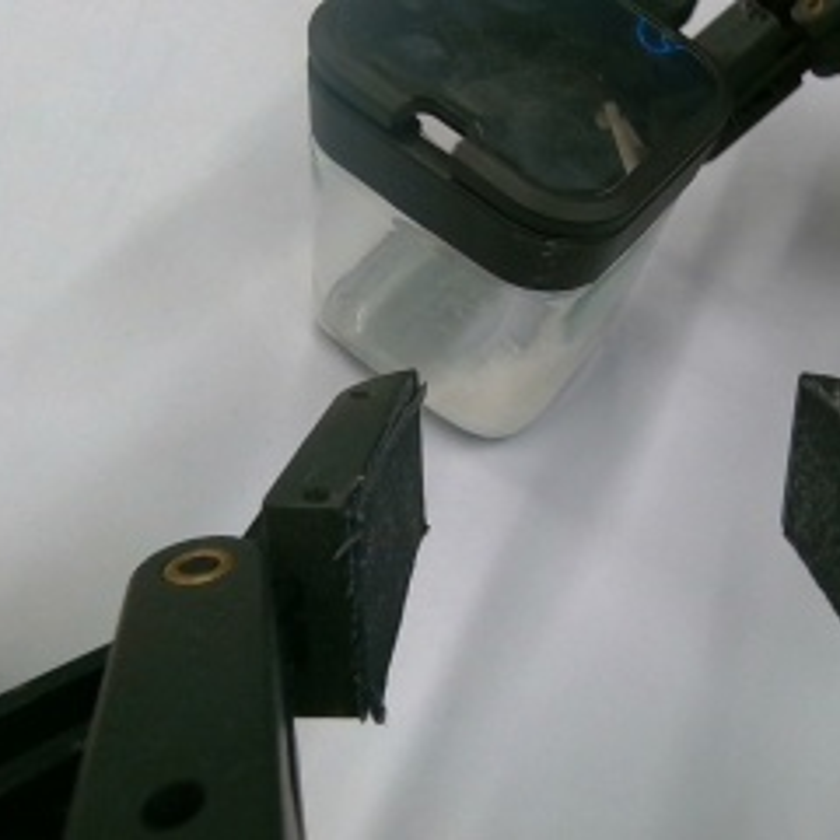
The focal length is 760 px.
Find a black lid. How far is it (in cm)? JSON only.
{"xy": [579, 96], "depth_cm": 15.3}
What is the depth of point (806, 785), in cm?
17.8
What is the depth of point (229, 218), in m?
0.222
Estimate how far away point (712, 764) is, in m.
0.176
